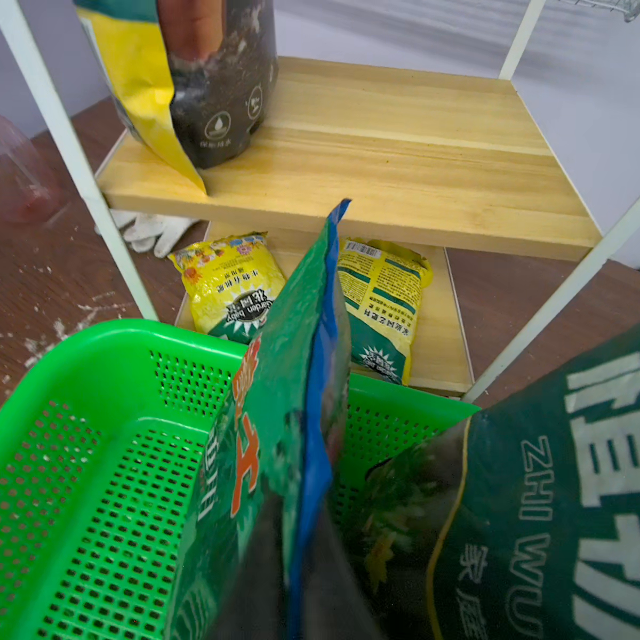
- gripper to the perforated green plastic basket near (106, 332): go left or go right?
= left
- find the forward offset of the perforated green plastic basket near (106, 332) from the fingertips along the gripper's pointing direction
Report lengths in inches. Just the number.
= 6.8
